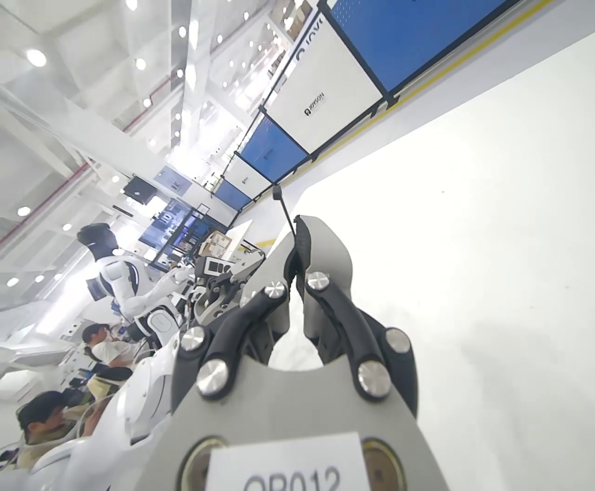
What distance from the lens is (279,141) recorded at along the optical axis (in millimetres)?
3219

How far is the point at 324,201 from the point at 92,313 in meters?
6.105

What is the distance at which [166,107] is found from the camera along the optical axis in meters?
5.283

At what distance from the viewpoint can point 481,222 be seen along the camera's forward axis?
255 millimetres

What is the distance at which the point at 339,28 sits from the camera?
1840mm

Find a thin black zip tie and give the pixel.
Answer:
(284, 209)

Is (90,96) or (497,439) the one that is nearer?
(497,439)

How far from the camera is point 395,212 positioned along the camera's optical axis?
1.236ft

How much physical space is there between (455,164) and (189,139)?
6743 mm

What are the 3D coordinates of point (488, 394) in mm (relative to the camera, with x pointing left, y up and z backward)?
(-152, -132, -171)

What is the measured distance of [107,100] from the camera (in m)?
4.455

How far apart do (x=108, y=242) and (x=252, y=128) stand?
8.404ft

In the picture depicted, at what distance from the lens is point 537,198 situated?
8.81 inches

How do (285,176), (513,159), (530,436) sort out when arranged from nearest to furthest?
(530,436) → (513,159) → (285,176)

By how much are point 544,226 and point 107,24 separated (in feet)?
20.303

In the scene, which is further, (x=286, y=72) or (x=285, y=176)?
(x=285, y=176)

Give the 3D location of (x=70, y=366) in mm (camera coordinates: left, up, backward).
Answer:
(3772, -2163, -3319)

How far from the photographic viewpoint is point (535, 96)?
0.288 meters
